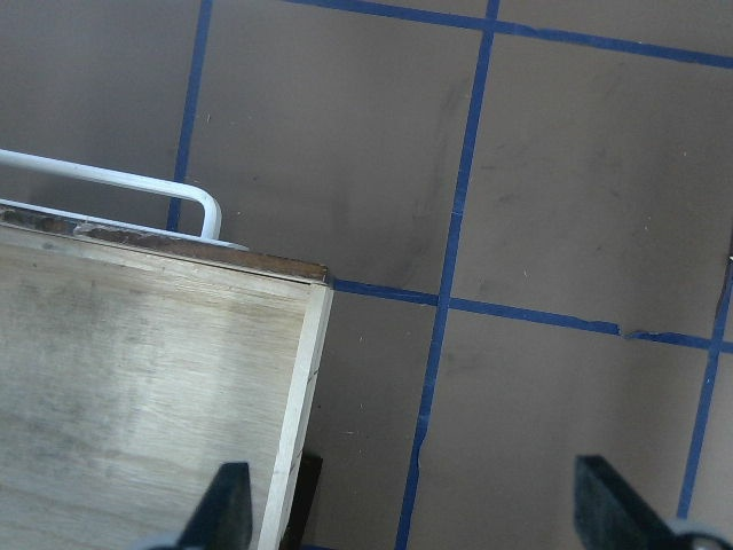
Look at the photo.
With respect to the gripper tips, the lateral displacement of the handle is 22.8 centimetres to the left.
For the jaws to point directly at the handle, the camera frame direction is up.
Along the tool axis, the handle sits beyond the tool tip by 17.0 centimetres.
